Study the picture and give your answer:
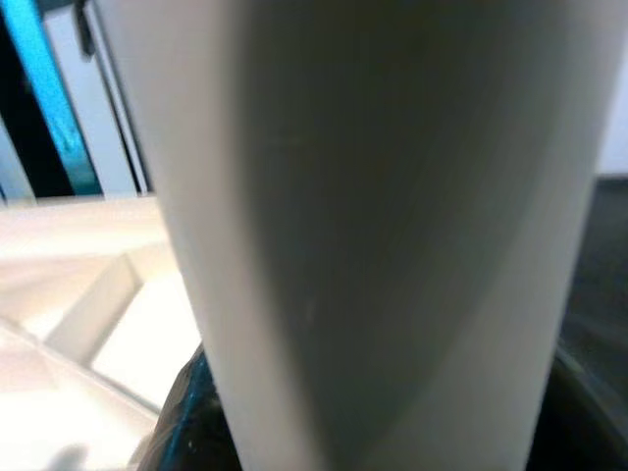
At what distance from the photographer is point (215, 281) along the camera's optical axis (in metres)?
0.05

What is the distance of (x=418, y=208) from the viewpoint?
4.6 cm

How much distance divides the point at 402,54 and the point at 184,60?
0.080 ft

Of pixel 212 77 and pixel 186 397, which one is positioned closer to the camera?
pixel 212 77

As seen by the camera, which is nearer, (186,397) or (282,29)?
(282,29)

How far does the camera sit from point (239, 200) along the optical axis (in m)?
0.05

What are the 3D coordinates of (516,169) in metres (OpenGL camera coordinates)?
(0.031, 0.009, -0.060)

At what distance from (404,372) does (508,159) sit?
1.26 inches

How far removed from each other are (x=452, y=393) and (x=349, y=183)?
34 millimetres

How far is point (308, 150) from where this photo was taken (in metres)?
0.04

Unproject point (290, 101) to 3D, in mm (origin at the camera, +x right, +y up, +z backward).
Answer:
(-2, 14, -42)

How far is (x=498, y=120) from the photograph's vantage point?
49 millimetres

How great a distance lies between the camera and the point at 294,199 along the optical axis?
4.5 centimetres

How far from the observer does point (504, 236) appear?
0.06 meters

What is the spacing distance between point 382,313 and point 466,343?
1.4cm

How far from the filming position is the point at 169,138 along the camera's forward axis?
0.171 feet

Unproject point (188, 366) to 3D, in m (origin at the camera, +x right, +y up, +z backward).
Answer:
(-0.023, -0.024, -0.071)

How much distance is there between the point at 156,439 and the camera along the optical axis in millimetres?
62

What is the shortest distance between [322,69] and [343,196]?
1.4 centimetres

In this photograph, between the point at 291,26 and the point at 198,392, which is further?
the point at 198,392
